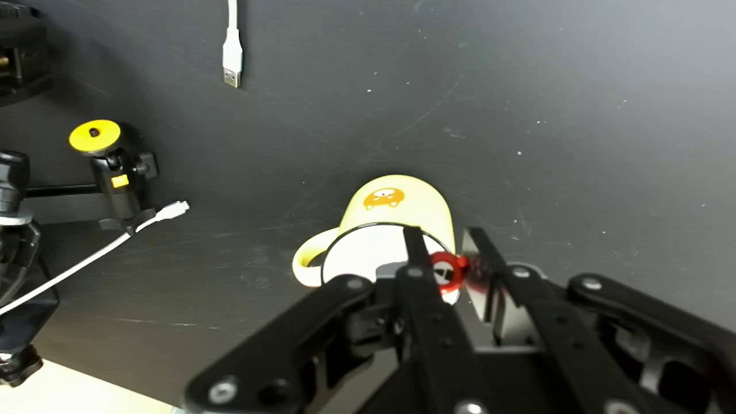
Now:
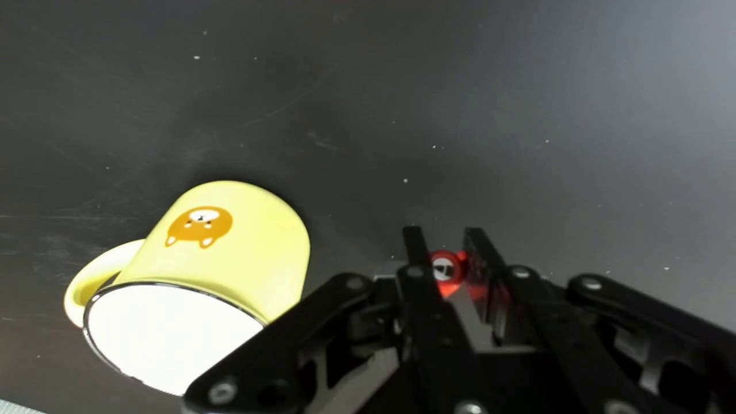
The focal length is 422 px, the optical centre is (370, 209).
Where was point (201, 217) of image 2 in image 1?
[383, 193]
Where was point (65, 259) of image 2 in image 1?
[264, 265]
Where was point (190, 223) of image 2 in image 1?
[377, 197]
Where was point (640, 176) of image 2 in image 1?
[710, 115]
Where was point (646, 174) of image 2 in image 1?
[714, 112]
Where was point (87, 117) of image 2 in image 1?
[294, 146]
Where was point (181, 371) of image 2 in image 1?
hidden
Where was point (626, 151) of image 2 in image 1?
[692, 97]
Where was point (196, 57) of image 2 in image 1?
[369, 90]
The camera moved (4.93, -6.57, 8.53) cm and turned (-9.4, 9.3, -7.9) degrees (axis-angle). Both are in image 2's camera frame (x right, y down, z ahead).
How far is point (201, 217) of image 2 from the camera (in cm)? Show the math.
Match in image 1: (383, 193)
Lens distortion: small
With the camera's turn undone = (383, 193) rotated by (9.4, -9.3, 7.9) degrees = (321, 119)
Disparity in x = 321 - 201 = 120 px
Pixels from centre = 321 - 370 = -49 px
Depth = (focal length * move right - pixels from centre * move ahead) / disparity = (422 * 4.93 - (-49) * 8.53) / 120 = (2080.46 - (-417.97)) / 120 = 2498.43 / 120 = 20.8 cm
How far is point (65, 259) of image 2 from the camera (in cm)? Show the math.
Match in image 1: (264, 265)
Lens distortion: small
With the camera's turn undone = (264, 265) rotated by (9.4, -9.3, 7.9) degrees = (186, 176)
Disparity in x = 186 - 65 = 121 px
Pixels from centre = 186 - 370 = -184 px
Depth = (focal length * move right - pixels from centre * move ahead) / disparity = (422 * 4.93 - (-184) * 8.53) / 121 = (2080.46 - (-1569.52)) / 121 = 3649.98 / 121 = 30.2 cm
